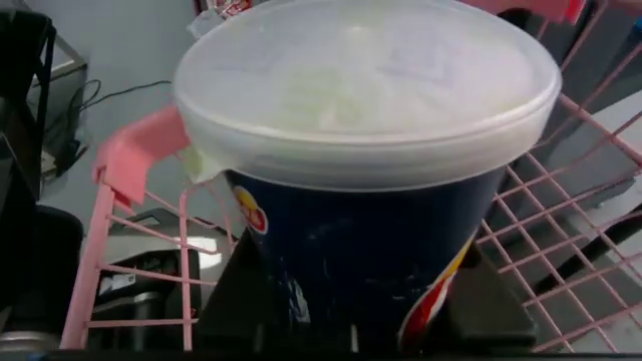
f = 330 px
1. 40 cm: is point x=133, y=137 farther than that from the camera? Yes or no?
no
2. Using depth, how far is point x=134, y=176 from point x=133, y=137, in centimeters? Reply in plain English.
About 2.5 cm, straight-line.
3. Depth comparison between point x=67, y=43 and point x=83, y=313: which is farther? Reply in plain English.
Point x=67, y=43.
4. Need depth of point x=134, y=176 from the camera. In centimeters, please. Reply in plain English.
Looks like 20.9 cm.
